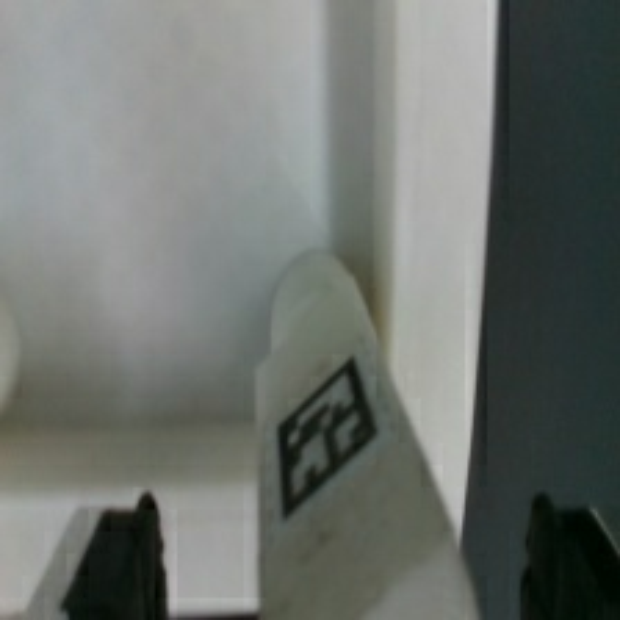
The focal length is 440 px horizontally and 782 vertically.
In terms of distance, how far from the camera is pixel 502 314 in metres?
0.16

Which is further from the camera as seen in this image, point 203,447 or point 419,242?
point 203,447

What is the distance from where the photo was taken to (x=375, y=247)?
6.00 inches

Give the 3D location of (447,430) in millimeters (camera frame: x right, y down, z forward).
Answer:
(41, 22, 136)

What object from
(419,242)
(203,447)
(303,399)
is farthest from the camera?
(203,447)

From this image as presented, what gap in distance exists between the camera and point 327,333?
0.367 feet

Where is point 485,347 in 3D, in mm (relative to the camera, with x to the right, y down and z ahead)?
(65, 9, 165)

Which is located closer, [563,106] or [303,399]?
[303,399]

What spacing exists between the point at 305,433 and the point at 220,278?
0.07 metres

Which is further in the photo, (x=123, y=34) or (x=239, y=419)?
(x=239, y=419)

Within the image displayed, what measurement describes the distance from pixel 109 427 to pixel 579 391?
0.18 meters

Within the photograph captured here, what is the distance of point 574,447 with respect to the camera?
177 millimetres

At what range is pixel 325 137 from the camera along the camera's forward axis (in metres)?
0.14

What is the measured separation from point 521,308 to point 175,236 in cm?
12.6

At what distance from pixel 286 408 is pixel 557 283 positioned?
117 millimetres

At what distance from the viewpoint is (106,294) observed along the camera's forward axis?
5.80 inches

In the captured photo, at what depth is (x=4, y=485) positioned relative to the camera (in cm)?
13.2

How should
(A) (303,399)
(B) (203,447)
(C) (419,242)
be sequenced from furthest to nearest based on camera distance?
(B) (203,447), (C) (419,242), (A) (303,399)

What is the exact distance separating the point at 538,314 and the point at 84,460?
16.1 centimetres

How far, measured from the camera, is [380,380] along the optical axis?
0.09 m

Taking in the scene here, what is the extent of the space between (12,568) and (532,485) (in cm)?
18.7

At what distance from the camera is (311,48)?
0.14 m

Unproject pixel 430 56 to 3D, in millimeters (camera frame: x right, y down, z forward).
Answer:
(31, -37, 116)
